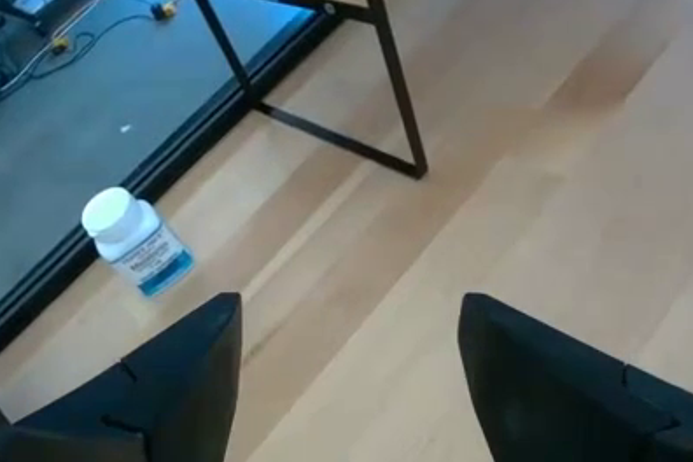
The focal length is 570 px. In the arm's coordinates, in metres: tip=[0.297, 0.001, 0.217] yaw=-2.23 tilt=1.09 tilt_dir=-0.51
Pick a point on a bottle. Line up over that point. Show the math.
Bottle: pixel (139, 244)
Where the gripper would land: below the image
Offset right in the image ≈ -0.182 m
Offset up in the image ≈ 0.206 m
Image right, in the arm's axes = (cos(yaw), sin(yaw)) = (cos(-2.23), sin(-2.23)) = (-0.612, -0.790)
Image up, in the arm's axes = (-sin(yaw), cos(yaw)) = (0.790, -0.612)
Move = offset right × image right + offset up × image up = -0.182 × (-0.612, -0.790) + 0.206 × (0.790, -0.612) = (0.274, 0.018) m
Goal = tip + move = (0.297, 0.001) + (0.274, 0.018) = (0.571, 0.019) m
Length of the move = √(0.274² + 0.018²) = 0.275 m
Lined up already (within 0.02 m)? 0.275 ≥ 0.02, so no
